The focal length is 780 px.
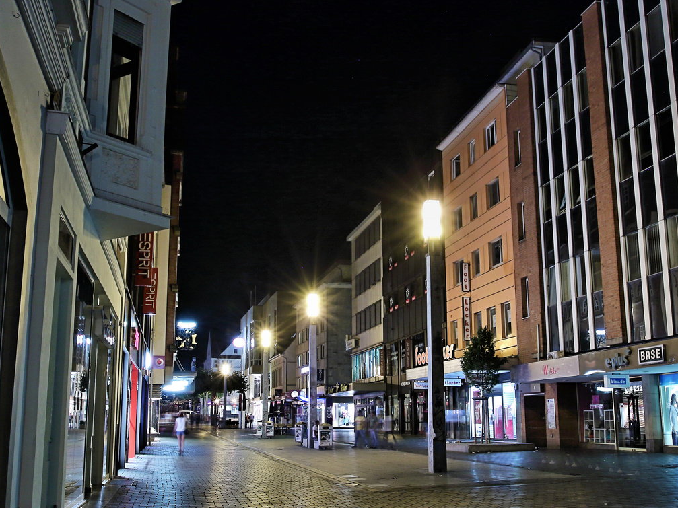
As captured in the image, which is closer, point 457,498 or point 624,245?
point 457,498

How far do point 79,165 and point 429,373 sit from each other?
490 inches

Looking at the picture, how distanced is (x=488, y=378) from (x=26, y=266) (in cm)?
2828

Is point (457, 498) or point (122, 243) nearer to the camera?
point (457, 498)

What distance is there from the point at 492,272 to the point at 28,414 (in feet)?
111

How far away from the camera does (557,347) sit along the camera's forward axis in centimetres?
3279

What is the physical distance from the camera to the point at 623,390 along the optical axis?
101 ft

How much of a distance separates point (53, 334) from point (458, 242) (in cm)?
3613

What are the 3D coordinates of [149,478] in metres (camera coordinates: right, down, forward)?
(-4.46, 5.29, 18.36)

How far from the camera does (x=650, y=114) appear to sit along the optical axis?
2667cm

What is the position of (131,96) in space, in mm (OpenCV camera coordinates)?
(-3383, -2570, 12704)

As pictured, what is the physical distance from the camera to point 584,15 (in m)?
31.6

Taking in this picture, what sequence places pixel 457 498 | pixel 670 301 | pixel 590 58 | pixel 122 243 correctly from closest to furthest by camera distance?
pixel 457 498
pixel 122 243
pixel 670 301
pixel 590 58

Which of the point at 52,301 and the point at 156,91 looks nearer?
the point at 52,301

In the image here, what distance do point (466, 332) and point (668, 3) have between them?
20344 mm

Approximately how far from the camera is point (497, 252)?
3934 cm

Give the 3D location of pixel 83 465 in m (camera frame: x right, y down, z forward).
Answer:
(-4.20, 3.49, 12.80)

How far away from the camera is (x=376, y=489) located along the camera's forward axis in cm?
1589

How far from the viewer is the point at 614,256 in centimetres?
2856

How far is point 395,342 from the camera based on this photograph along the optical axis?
54.2 metres

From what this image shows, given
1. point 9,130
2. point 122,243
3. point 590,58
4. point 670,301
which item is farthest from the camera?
point 590,58

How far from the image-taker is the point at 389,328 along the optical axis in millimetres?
55901

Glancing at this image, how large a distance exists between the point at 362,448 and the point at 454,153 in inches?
782
